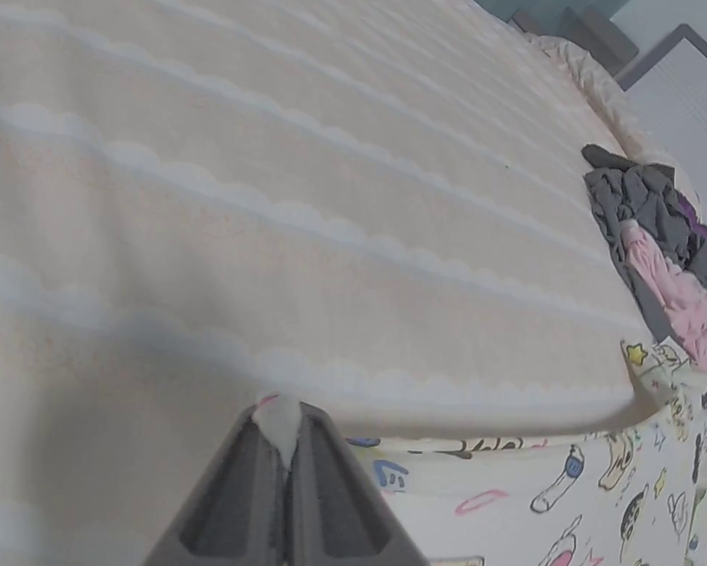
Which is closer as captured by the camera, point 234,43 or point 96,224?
point 96,224

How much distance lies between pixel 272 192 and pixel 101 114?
95 millimetres

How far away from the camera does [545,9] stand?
1.22 m

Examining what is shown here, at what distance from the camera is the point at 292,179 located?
0.642 feet

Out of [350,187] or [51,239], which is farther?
[350,187]

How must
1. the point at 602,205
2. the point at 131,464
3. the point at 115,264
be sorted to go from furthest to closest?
the point at 602,205, the point at 115,264, the point at 131,464

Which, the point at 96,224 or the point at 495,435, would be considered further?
the point at 495,435

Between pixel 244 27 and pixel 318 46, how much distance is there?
0.224 ft

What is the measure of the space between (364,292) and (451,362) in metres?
0.06

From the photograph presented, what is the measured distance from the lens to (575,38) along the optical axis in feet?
4.04

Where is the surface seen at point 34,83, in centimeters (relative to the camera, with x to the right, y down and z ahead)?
(-15.4, -9.3, 12.5)

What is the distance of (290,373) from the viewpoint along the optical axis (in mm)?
152

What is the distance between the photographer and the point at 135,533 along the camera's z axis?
97 mm

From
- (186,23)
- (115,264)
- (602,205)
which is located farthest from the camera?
(602,205)

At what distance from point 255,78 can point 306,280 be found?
142 mm

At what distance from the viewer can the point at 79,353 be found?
10.7 cm

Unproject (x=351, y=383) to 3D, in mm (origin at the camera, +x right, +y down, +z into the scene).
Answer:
(0, 44, 166)

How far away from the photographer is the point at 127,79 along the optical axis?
0.16m

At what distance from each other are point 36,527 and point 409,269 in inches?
8.01

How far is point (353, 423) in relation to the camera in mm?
157

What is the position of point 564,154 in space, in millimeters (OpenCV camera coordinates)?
(331, -183, 532)

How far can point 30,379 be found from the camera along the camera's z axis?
0.09m

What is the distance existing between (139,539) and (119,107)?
0.18 meters
